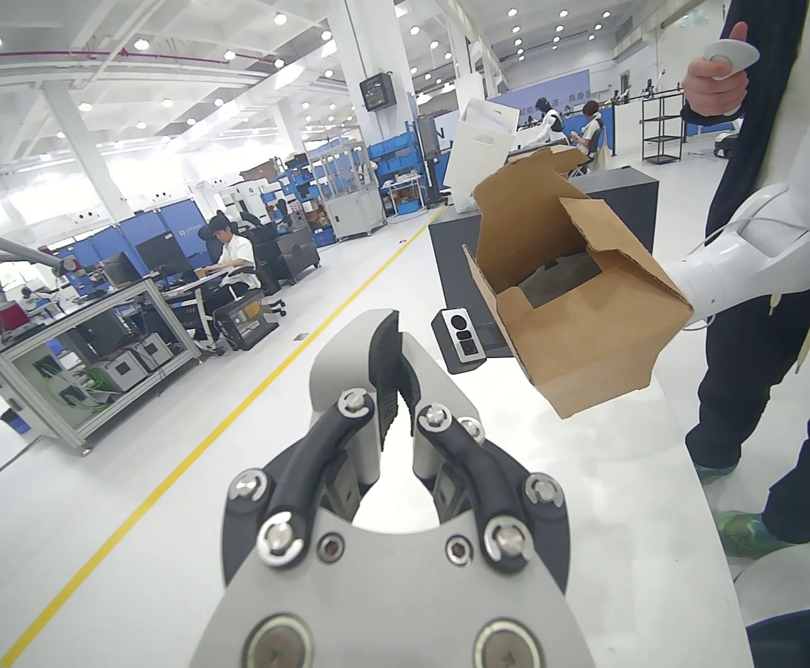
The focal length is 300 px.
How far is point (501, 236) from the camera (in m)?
0.168
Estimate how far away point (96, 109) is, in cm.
549.7
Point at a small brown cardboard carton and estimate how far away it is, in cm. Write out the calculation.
Position in the image: (589, 346)
Edges: (503, 335), (628, 230)
Apparent span = √((628 - 503)² + (335 - 230)²) = 163 px
Real span ≈ 8.2 cm
Distance = focal length × real span / apparent span = 300 × 8.2 / 163 = 15.1 cm
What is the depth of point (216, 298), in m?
2.977
